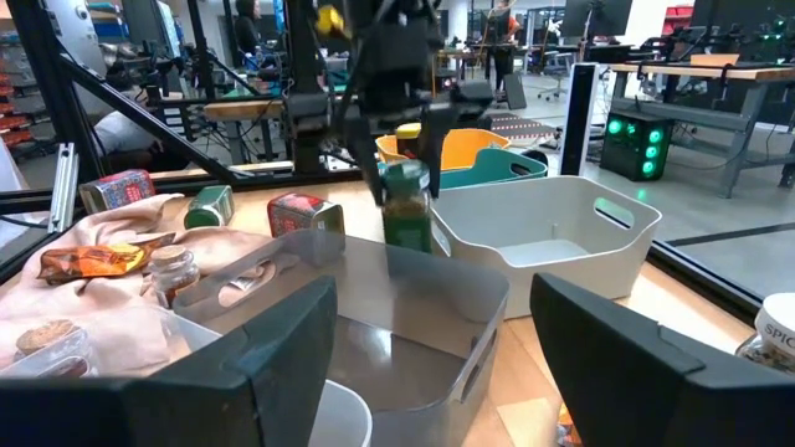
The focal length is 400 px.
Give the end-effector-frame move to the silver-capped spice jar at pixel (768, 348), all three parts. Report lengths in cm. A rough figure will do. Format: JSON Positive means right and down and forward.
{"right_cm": 17, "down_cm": 7, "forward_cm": 6}
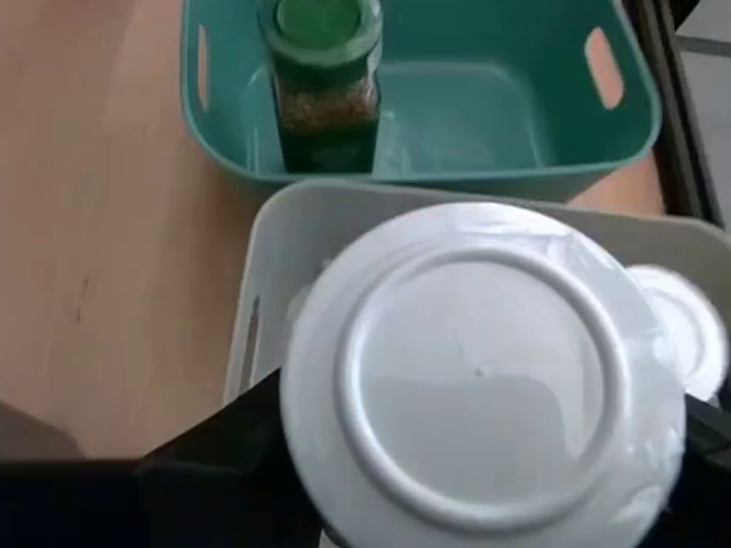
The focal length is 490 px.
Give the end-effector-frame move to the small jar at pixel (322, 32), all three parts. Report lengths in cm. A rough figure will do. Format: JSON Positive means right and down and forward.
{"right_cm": -4, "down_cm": -7, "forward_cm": 9}
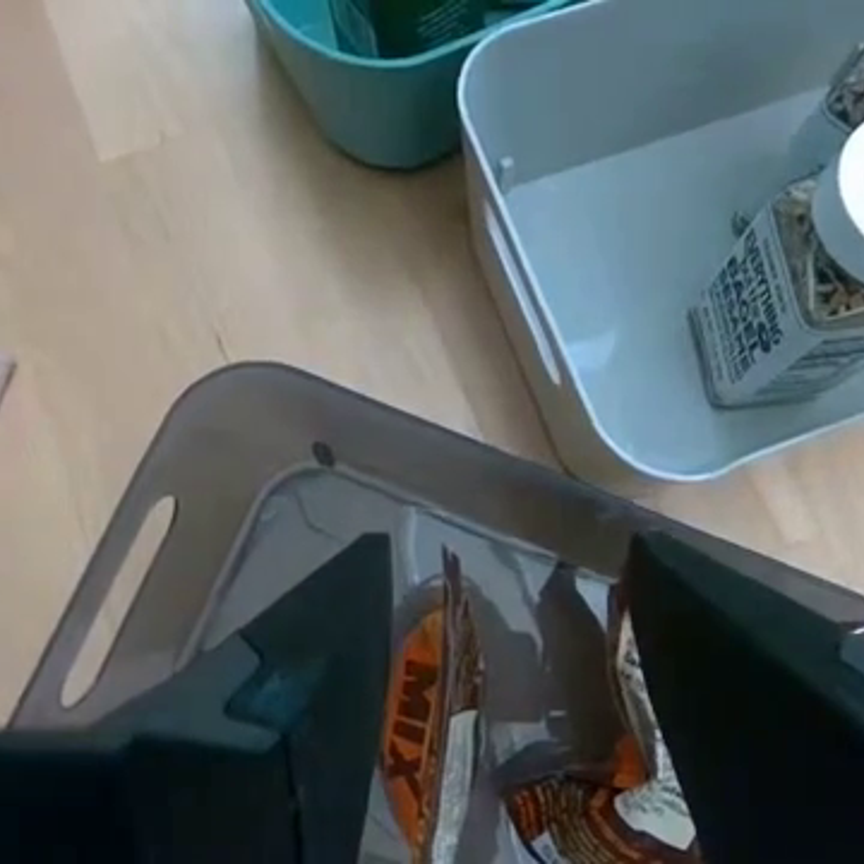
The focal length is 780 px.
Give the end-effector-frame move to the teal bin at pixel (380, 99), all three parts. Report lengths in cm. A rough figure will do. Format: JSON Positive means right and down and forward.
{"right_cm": -3, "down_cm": -7, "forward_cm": 17}
